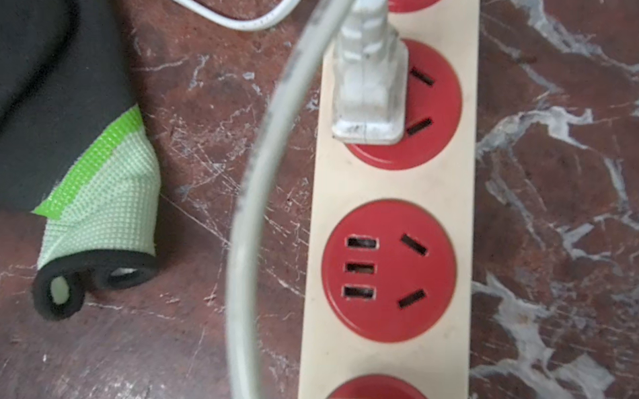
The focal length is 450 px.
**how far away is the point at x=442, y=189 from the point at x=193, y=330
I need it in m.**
about 0.098 m

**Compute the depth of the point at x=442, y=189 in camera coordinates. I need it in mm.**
about 126 mm

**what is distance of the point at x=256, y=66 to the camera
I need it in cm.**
about 17.4 cm

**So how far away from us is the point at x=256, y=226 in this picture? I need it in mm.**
about 70 mm

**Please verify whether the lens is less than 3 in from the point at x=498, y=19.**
no

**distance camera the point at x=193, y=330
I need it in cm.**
about 16.3 cm

